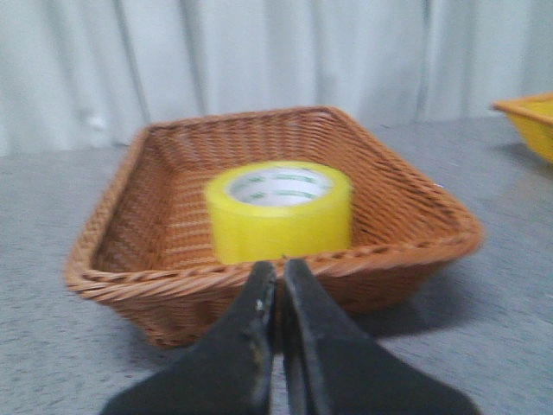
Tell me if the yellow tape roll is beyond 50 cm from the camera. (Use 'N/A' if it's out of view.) no
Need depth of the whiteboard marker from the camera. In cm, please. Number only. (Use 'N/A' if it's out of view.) N/A
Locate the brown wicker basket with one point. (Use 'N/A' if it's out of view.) [130, 277]
